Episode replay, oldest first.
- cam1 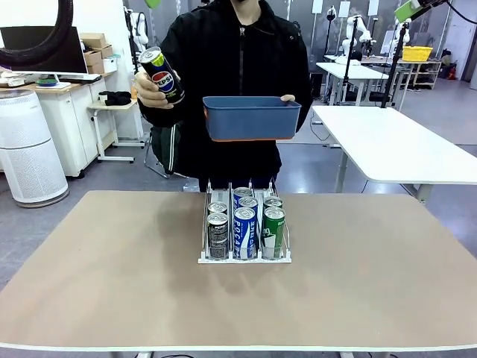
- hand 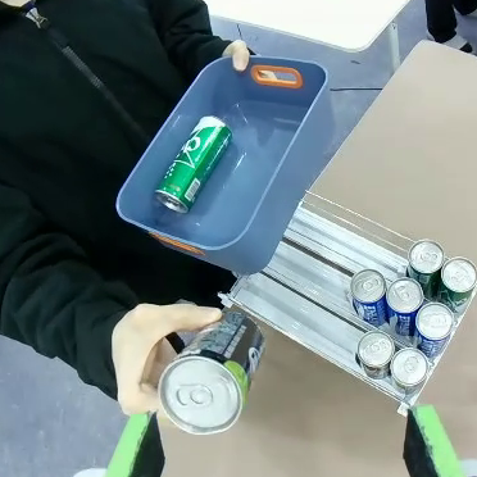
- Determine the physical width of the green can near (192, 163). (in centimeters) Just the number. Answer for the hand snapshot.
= 5
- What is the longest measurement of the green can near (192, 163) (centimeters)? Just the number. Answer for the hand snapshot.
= 13
